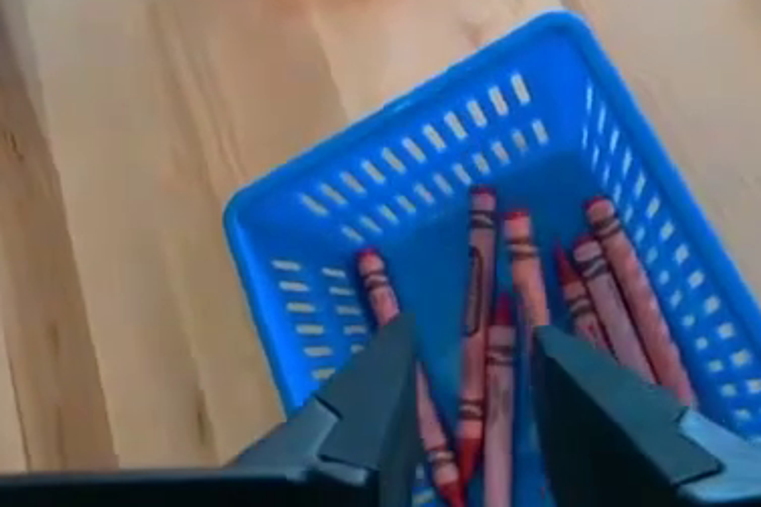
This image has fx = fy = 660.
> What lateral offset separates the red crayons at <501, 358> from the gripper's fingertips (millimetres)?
right 12 mm
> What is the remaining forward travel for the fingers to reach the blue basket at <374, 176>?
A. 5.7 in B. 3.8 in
B. 3.8 in
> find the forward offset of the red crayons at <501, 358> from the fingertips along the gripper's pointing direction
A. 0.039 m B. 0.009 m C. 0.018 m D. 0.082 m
D. 0.082 m
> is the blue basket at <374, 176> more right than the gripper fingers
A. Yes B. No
B. No
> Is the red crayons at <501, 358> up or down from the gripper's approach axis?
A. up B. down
B. down
